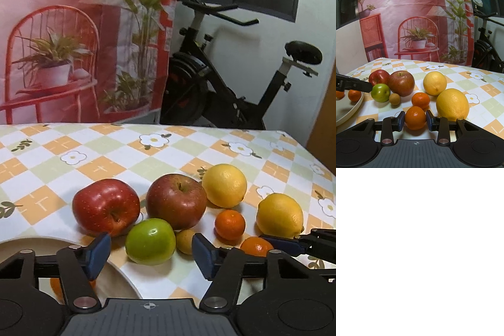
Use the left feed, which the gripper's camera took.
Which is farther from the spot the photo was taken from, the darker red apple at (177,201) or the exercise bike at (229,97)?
the exercise bike

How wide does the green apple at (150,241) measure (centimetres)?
~4.7 cm

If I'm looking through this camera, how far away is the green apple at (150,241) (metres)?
~0.194 m

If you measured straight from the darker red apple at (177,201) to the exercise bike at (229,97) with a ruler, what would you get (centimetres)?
~98.6 cm

